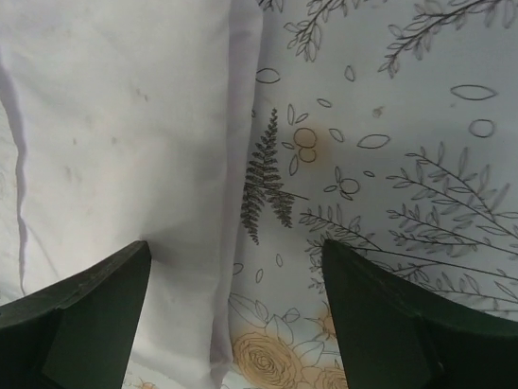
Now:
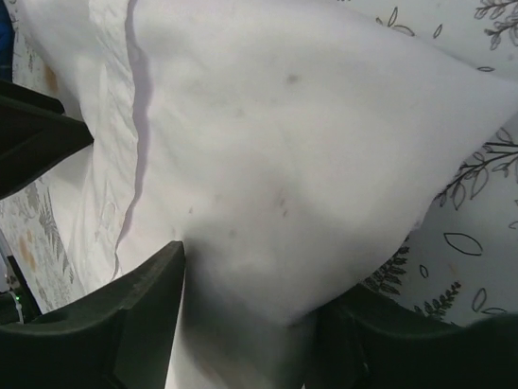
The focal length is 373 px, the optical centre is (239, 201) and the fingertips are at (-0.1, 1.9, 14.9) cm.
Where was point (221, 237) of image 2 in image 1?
[107, 149]
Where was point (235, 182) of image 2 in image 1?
[97, 97]
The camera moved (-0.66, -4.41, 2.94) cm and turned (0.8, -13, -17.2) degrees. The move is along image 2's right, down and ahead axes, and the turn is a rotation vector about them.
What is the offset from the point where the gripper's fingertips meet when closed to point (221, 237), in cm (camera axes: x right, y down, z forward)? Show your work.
Same point in image 1: (107, 149)
Lens distortion: small
With the camera's turn undone = (107, 149) rotated by (-0.8, 13, 17.2) degrees = (215, 134)
Parallax in y = 134 - 237 = -103 px
Pixels from centre = 134 - 201 = -67 px
Depth = (focal length * move down - pixels from centre * move ahead) / parallax = (373 * (-4.41) - (-67) * 2.94) / (-103) = (-1644.93 - (-196.98)) / (-103) = -1447.95 / (-103) = 14.1 cm
Right of the camera = (x - centre x) * depth / focal length = (221 - 239) * 14.1 / 373 = -0.7 cm
Down from the camera = (y - centre y) * depth / focal length = (237 - 201) * 14.1 / 373 = 1.4 cm
From the fingertips = (right, down, depth) - fingertips = (-0.7, 1.4, 14.1) - (-0.1, 1.9, 14.9) = (-0.6, -0.5, -0.8) cm
If I closed now, would that point be between the fingertips? maybe
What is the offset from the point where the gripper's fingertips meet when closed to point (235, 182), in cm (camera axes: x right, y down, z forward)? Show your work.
Same point in image 1: (97, 97)
Lens distortion: small
With the camera's turn undone = (97, 97) rotated by (-0.8, 13, 17.2) degrees = (220, 84)
Parallax in y = 84 - 182 = -98 px
Pixels from centre = 84 - 201 = -117 px
Depth = (focal length * move down - pixels from centre * move ahead) / parallax = (373 * (-4.41) - (-117) * 2.94) / (-98) = (-1644.93 - (-343.98)) / (-98) = -1300.95 / (-98) = 13.3 cm
Right of the camera = (x - centre x) * depth / focal length = (235 - 239) * 13.3 / 373 = -0.1 cm
Down from the camera = (y - centre y) * depth / focal length = (182 - 201) * 13.3 / 373 = -0.7 cm
From the fingertips = (right, down, depth) - fingertips = (-0.1, -0.7, 13.3) - (-0.1, 1.9, 14.9) = (0.0, -2.6, -1.6) cm
If I closed now, would that point be between the fingertips? no
